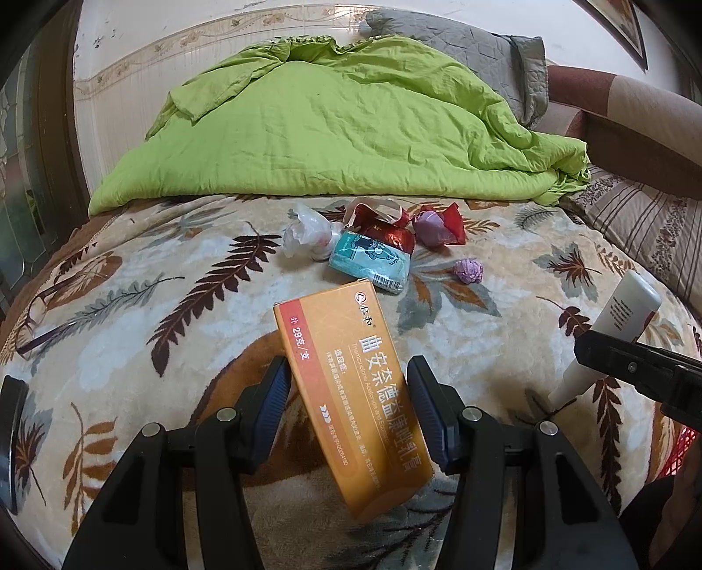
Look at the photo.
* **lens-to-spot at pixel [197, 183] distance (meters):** 0.430
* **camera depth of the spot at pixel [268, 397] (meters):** 0.089
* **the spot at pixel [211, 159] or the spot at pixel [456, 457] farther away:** spot at pixel [211, 159]
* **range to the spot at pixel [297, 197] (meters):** 0.473
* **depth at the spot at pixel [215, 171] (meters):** 0.432
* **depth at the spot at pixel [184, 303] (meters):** 0.220
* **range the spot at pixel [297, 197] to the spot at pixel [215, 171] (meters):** 0.174
